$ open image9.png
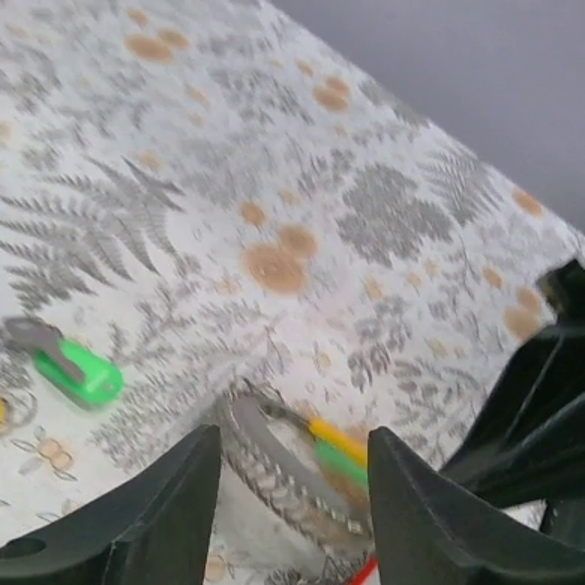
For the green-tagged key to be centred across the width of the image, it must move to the right.
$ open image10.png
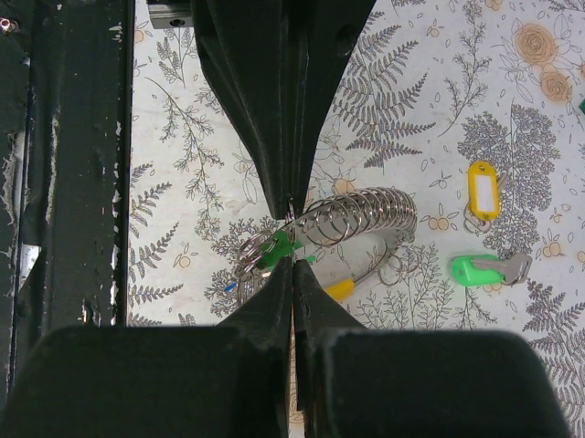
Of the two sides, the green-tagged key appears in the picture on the right.
